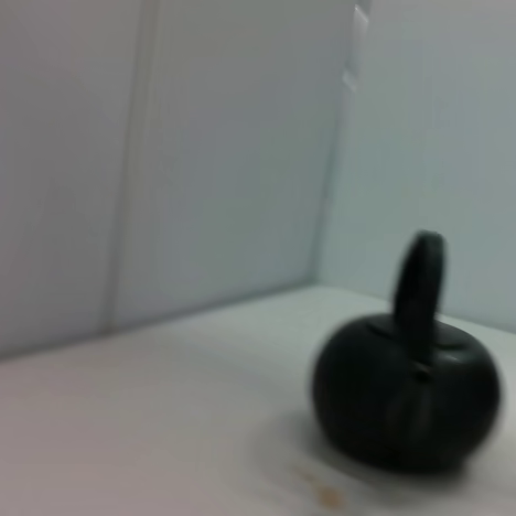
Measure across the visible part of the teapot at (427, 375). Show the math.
Actual span ~ 10.7 cm
Edge pixels: (359, 318), (491, 428)
Span in the image = sqrt((491 - 359)**2 + (428 - 318)**2) = 172 px
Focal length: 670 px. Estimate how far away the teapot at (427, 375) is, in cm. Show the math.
Distance from the camera = focal length * actual span / span in the image = 670 * 10.7 / 172 = 41.7 cm
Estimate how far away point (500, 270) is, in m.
0.859
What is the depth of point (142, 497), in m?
0.358
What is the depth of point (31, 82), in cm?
49.9
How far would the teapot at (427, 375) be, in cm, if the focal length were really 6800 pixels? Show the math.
Distance from the camera = focal length * actual span / span in the image = 6800 * 10.7 / 172 = 423.0 cm
